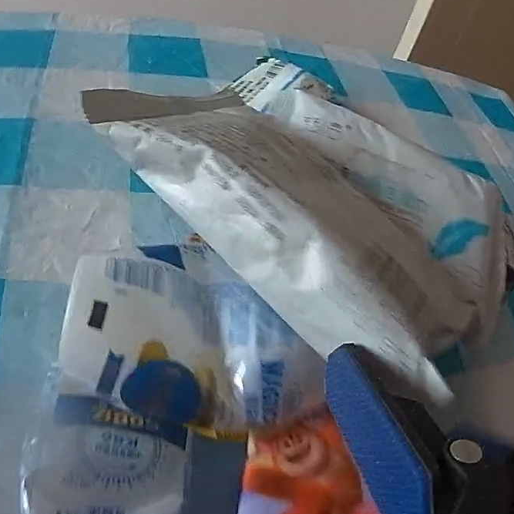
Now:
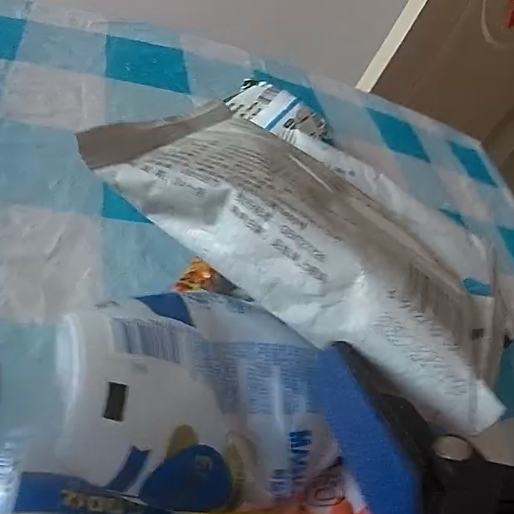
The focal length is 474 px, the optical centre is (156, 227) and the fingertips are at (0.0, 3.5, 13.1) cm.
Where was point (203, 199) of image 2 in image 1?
[182, 156]
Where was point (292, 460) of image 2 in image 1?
[264, 387]
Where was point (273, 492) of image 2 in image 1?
[247, 412]
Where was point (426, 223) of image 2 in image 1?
[420, 169]
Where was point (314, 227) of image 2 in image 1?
[276, 189]
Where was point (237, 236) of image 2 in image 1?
[208, 192]
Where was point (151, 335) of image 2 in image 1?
[137, 269]
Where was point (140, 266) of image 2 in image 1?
[164, 231]
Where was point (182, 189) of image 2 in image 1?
[165, 146]
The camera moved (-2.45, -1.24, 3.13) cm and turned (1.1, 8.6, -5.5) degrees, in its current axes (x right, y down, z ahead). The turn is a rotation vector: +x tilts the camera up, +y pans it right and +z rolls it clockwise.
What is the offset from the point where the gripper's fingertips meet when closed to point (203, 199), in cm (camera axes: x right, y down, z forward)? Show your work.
Match in image 1: (182, 156)
Lens distortion: small
Corrected for the turn = (182, 156) rotated by (-1.1, -8.6, 5.5) degrees = (117, 165)
Parallax in x = 117 − 203 = -86 px
Pixels from centre = 117 − 156 = -39 px
Depth = (focal length × move right − pixels from centre × move ahead) / parallax = (474 × (-2.45) − (-39) × 3.13) / (-86) = (-1161.3 − (-122.07)) / (-86) = -1039.23 / (-86) = 12.1 cm
Right of the camera = (x − centre x) × depth / focal length = (203 − 156) × 12.1 / 474 = 1.2 cm
Down from the camera = (y − centre y) × depth / focal length = (199 − 227) × 12.1 / 474 = -0.7 cm
Offset = (right, down, depth) − fingertips = (1.2, -0.7, 12.1) − (0.0, 3.5, 13.1) = (1.2, -4.2, -1.0) cm
Would closing now pinch that exact spot? no
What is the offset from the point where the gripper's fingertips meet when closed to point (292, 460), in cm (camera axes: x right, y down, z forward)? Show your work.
Match in image 1: (264, 387)
Lens distortion: too large to triangulate
Estimated depth ≈ 11.5 cm
Right of the camera ≈ 3.7 cm
Down from the camera ≈ 6.4 cm
Offset = (right, down, depth) − fingertips = (3.7, 6.4, 11.5) − (0.0, 3.5, 13.1) = (3.7, 2.9, -1.6) cm
Would closing now pinch that exact spot? no
